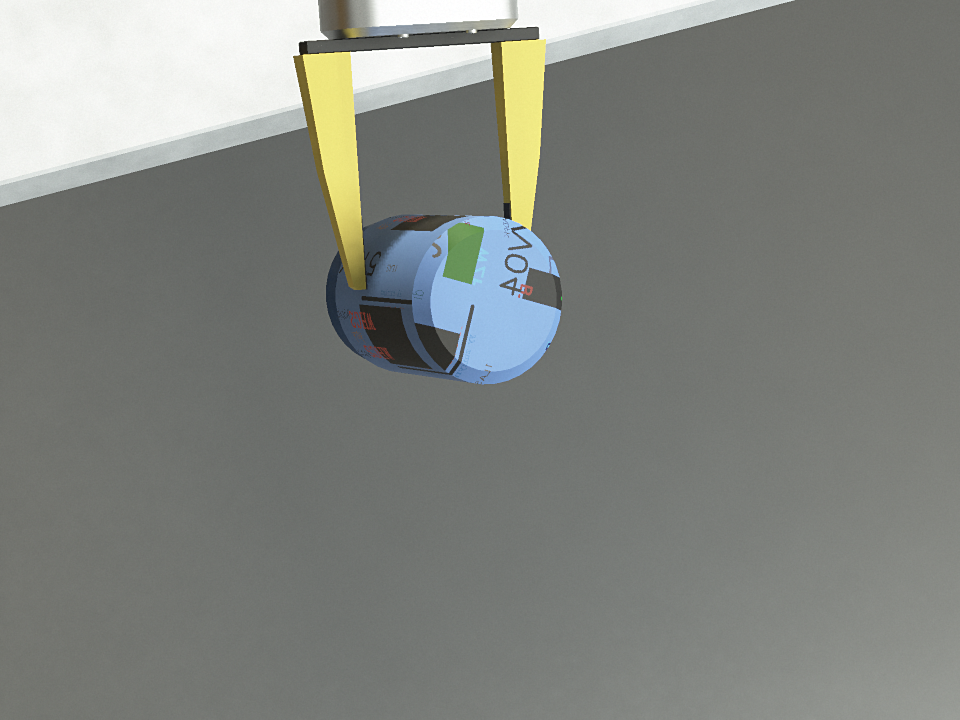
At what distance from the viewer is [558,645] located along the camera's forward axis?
2.459 m

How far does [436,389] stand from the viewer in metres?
2.561

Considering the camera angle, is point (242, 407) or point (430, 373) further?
point (242, 407)

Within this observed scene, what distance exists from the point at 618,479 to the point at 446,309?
1372mm

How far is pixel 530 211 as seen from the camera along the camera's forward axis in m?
1.242

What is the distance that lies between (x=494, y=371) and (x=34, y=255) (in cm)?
150.1

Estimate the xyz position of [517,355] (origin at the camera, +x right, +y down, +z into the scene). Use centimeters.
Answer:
(1.7, -0.2, 118.6)

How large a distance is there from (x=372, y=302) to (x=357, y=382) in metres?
1.361

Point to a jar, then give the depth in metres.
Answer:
(449, 298), 1.169 metres

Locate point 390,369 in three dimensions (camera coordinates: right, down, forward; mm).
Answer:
(-41, 4, 1246)

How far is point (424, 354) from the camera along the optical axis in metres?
1.178

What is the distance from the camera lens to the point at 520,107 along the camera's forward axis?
1235 mm

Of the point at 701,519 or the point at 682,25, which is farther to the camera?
the point at 701,519

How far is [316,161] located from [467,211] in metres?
1.443

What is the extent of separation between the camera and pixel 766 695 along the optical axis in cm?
244.3

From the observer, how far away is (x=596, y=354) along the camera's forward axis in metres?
2.579

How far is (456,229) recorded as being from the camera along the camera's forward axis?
3.851 ft
